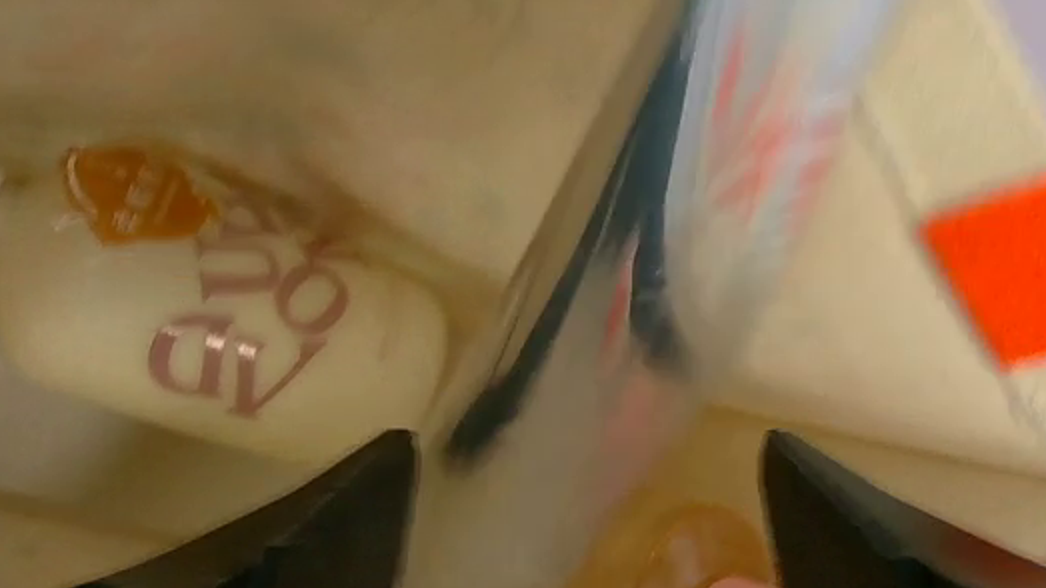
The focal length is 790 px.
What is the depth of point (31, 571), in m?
0.230
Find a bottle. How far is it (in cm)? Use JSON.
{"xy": [159, 291], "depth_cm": 21.5}
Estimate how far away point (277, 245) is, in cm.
23.4
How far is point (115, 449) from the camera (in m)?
0.265
